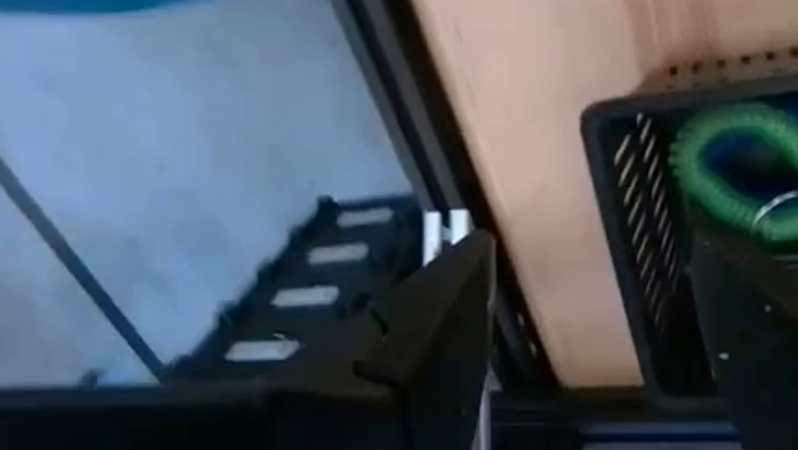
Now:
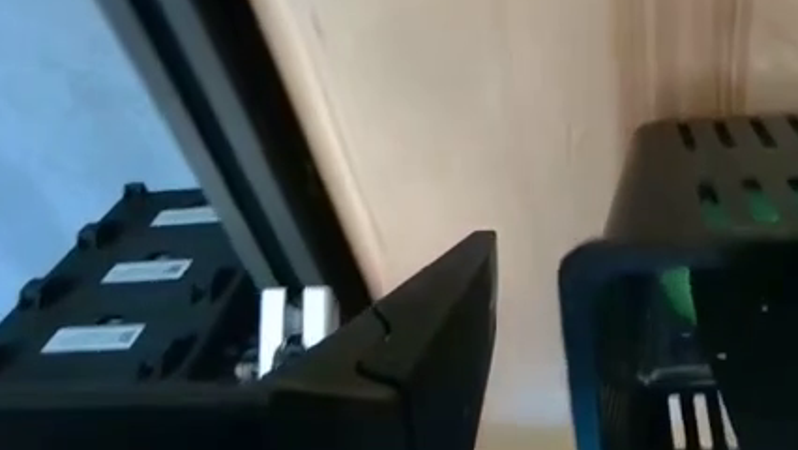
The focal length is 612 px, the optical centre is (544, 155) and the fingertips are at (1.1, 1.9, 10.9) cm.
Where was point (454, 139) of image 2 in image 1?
[540, 99]
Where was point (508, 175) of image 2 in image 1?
[576, 121]
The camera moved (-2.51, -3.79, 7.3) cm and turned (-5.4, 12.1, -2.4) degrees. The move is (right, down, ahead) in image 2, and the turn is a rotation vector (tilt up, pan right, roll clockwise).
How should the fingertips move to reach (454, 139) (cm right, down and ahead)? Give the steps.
Same point in image 1: (540, 99)
Lens distortion: small
Corrected for the turn = (540, 99) rotated by (5.4, -12.1, 2.4) degrees = (411, 35)
Shift in y = 35 - 139 = -104 px
Pixels from centre = 35 - 155 = -120 px
Depth = (focal length * move down - pixels from centre * move ahead) / shift = (612 * (-3.79) - (-120) * 7.3) / (-104) = (-2319.48 - (-876)) / (-104) = -1443.48 / (-104) = 13.9 cm
Right of the camera = (x - centre x) * depth / focal length = (454 - 544) * 13.9 / 612 = -2.0 cm
Down from the camera = (y - centre y) * depth / focal length = (139 - 155) * 13.9 / 612 = -0.4 cm
From the fingertips = (right, down, depth) - fingertips = (-2.0, -0.4, 13.9) - (1.1, 1.9, 10.9) = (-3.1, -2.3, 3.0) cm
Is that point where the fingertips would close? no
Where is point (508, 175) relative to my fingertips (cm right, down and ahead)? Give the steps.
Same point in image 1: (576, 121)
Lens distortion: small
Corrected for the turn = (576, 121) rotated by (5.4, -12.1, 2.4) degrees = (448, 60)
Shift in y = 60 - 175 = -115 px
Pixels from centre = 60 - 155 = -95 px
Depth = (focal length * move down - pixels from centre * move ahead) / shift = (612 * (-3.79) - (-95) * 7.3) / (-115) = (-2319.48 - (-693.5)) / (-115) = -1625.98 / (-115) = 14.1 cm
Right of the camera = (x - centre x) * depth / focal length = (508 - 544) * 14.1 / 612 = -0.8 cm
Down from the camera = (y - centre y) * depth / focal length = (175 - 155) * 14.1 / 612 = 0.5 cm
From the fingertips = (right, down, depth) - fingertips = (-0.8, 0.5, 14.1) - (1.1, 1.9, 10.9) = (-1.9, -1.4, 3.2) cm
Is that point where the fingertips would close? no
